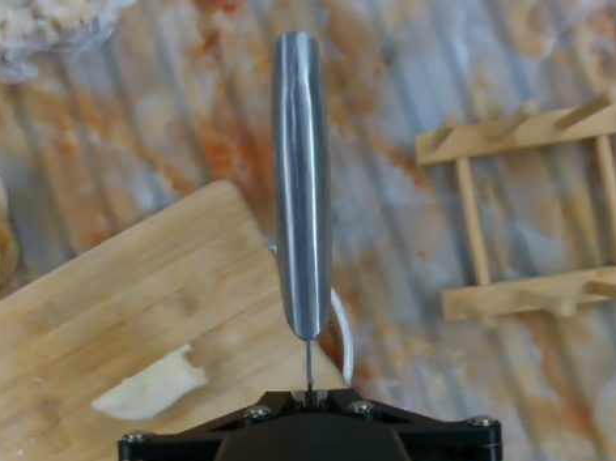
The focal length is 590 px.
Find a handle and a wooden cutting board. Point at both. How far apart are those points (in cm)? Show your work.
Handle: at (300, 118), depth ≈ 15.5 cm
Wooden cutting board: at (171, 287), depth ≈ 43.1 cm
Offset in the image plane ≈ 12.0 cm
Depth offset = 43.1 - 15.5 = 27.6 cm
Straight-line distance = sqrt(offset in the image plane^2 + depth offset^2) = sqrt(12.0^2 + 27.6^2) = 30.1 cm
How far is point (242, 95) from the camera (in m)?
0.45
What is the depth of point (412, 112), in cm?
43.6
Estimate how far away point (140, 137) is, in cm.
45.4
